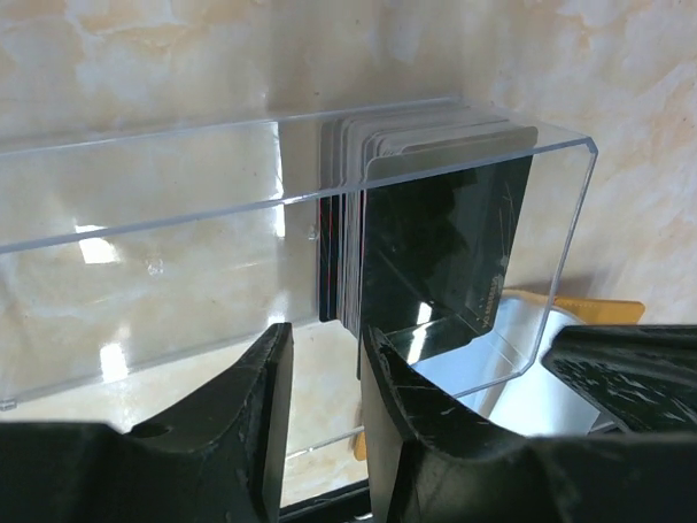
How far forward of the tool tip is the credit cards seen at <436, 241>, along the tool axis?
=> 0.036 m
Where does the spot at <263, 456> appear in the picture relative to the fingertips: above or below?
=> below
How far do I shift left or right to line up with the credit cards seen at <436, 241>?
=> 0.039 m right
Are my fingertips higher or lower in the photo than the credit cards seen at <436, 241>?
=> lower
